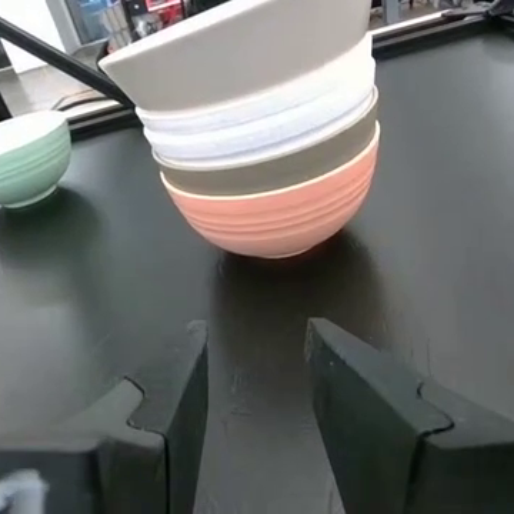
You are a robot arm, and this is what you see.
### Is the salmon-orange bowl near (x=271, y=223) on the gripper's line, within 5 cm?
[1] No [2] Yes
[2]

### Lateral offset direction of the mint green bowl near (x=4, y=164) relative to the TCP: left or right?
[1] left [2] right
[1]

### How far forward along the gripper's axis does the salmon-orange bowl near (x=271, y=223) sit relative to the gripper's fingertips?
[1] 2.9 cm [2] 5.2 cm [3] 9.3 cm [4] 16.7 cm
[4]

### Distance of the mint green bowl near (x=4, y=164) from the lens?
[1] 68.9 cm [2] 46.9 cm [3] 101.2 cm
[2]

